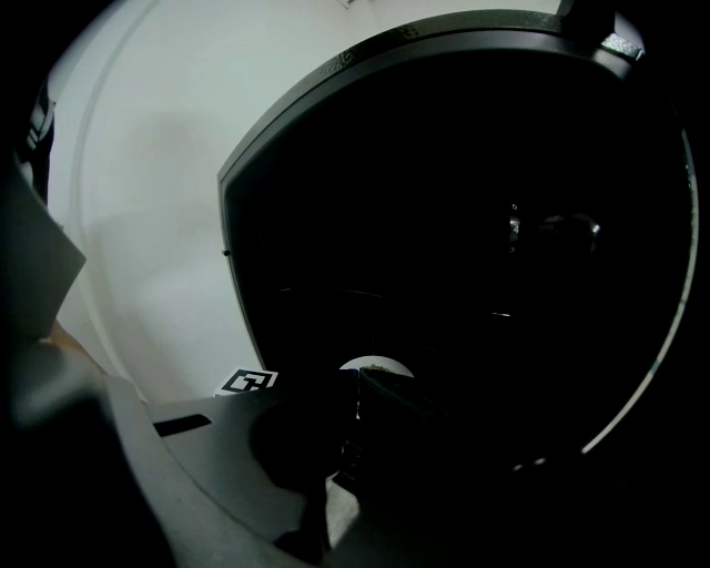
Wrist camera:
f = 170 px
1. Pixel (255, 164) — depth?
11 centimeters.
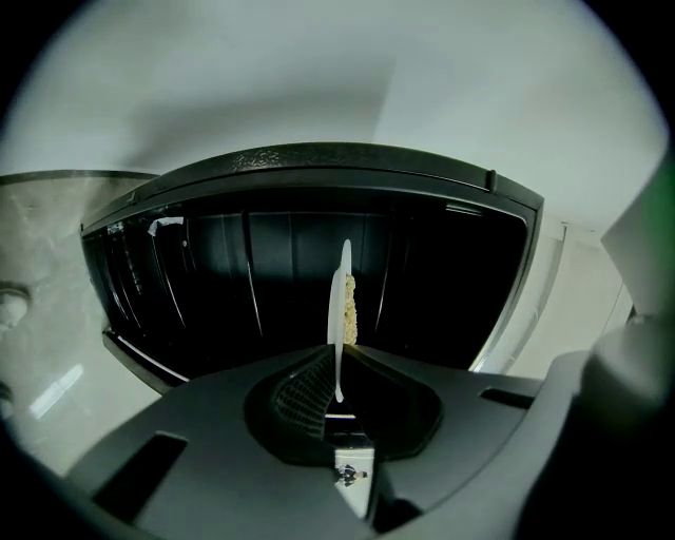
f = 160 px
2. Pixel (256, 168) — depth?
11 centimeters.
